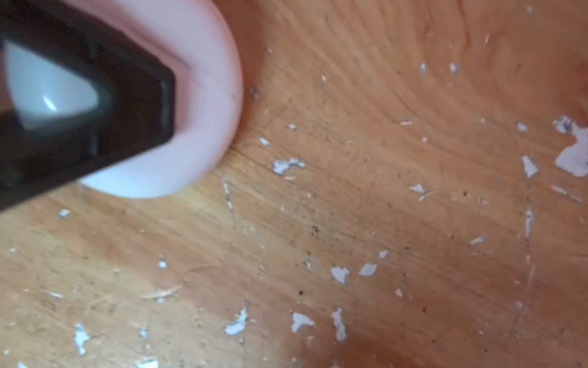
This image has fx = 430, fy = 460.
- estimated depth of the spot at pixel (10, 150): 81 mm
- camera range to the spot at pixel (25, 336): 131 mm
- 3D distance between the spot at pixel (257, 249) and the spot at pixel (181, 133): 36 mm
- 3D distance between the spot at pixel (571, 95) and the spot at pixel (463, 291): 62 mm
